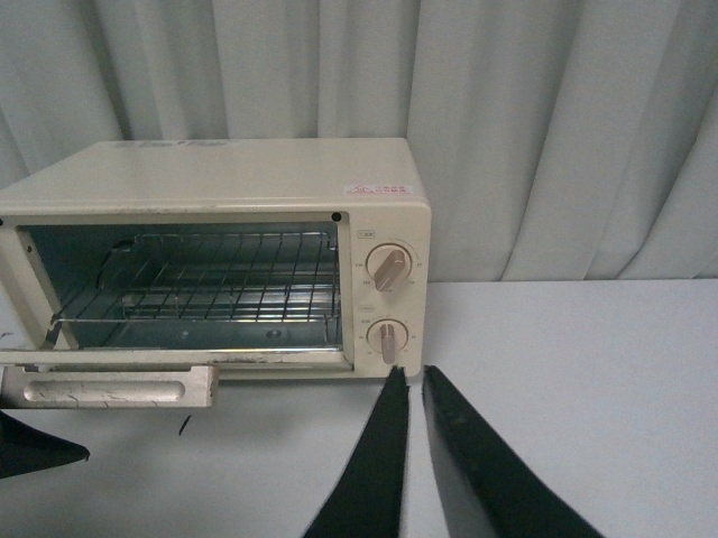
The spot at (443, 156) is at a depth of 51 centimetres.
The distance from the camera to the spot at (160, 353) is 28 centimetres.
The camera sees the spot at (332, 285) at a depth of 53 centimetres.
